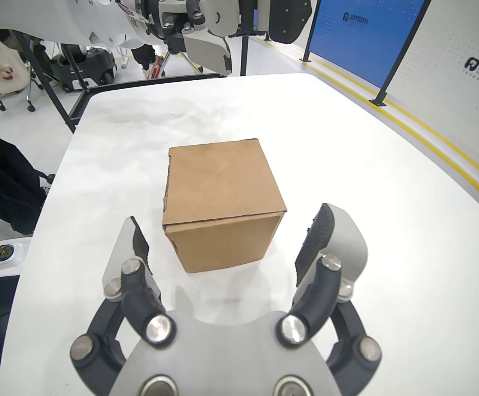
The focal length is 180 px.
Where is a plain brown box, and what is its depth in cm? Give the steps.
Pixel: (225, 208)
Edge pixels: (163, 211), (282, 199)
Size in the image = sqrt((282 - 163)^2 + (211 - 199)^2) = 120 px
Physical size: about 7.8 cm
Distance from the camera = focal length * physical size / size in the image = 180 * 7.8 / 120 = 11.7 cm
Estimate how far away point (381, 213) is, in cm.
22.2
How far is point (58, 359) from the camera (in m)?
0.135
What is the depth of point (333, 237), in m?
0.082
